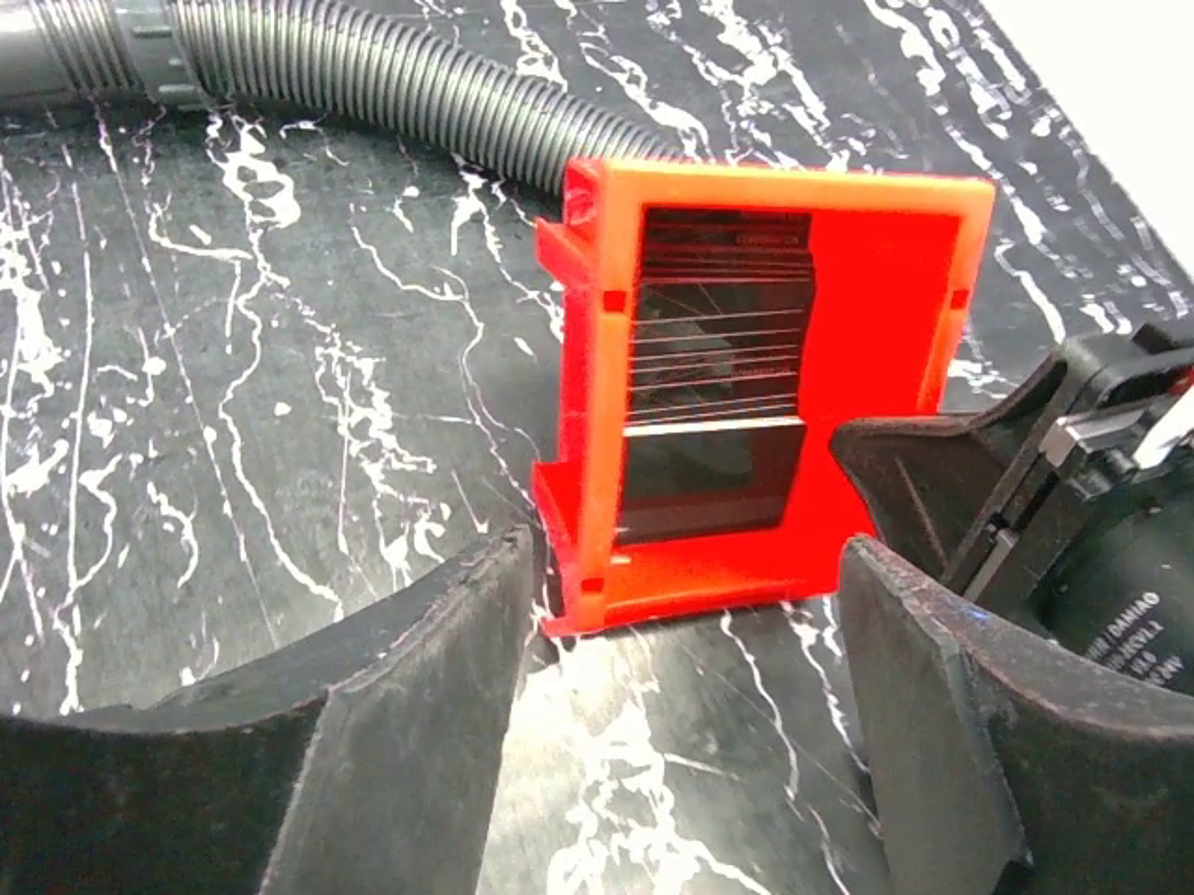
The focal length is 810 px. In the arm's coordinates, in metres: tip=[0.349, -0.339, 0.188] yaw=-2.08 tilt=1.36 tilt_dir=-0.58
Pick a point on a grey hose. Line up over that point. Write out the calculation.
Grey hose: pixel (316, 55)
Spot straight below the gripper: (539, 710)
Gap right in the picture ≈ -0.126 m
Gap up in the picture ≈ 0.256 m
Picture right, in the arm's axes = (cos(yaw), sin(yaw)) = (cos(-2.08), sin(-2.08)) = (-0.487, -0.873)
Picture up, in the arm's axes = (-sin(yaw), cos(yaw)) = (0.873, -0.487)
Move = gap right × picture right + gap up × picture up = -0.126 × (-0.487, -0.873) + 0.256 × (0.873, -0.487) = (0.285, -0.015) m
New position = tip + move = (0.349, -0.339) + (0.285, -0.015) = (0.634, -0.354) m
Length of the move = √(0.285² + (-0.015)²) = 0.285 m
Already lined up (within 0.02 m)? 0.285 ≥ 0.02, so no
